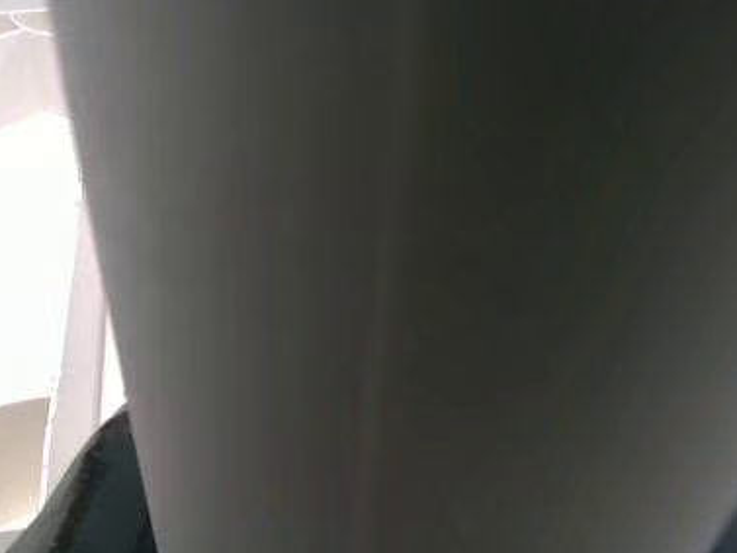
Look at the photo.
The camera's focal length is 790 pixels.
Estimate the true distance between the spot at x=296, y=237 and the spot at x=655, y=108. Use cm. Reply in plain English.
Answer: roughly 1.9cm
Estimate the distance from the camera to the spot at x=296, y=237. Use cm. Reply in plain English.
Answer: 4.3cm.
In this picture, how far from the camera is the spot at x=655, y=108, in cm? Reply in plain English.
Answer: Its depth is about 3.9cm.
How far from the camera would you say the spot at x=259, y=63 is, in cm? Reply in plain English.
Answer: Somewhere near 4.0cm.
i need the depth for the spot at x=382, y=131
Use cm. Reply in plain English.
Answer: Its depth is about 4.0cm.
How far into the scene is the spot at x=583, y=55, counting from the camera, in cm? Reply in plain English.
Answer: Around 3.8cm.
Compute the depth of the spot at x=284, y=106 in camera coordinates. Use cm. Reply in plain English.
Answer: It's about 4.0cm away.
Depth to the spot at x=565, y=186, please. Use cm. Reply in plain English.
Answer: 4.1cm or so.
